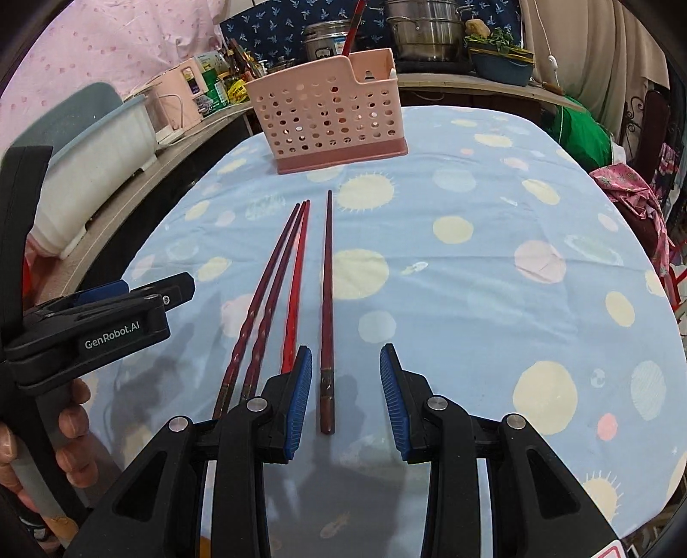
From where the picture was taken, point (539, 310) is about 0.15 metres away.
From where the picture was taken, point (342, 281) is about 0.20 metres away.
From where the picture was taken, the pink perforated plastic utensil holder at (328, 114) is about 0.27 metres away.
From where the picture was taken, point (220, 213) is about 0.32 metres away.
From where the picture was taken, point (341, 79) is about 0.23 metres away.
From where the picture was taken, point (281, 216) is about 0.27 metres away.
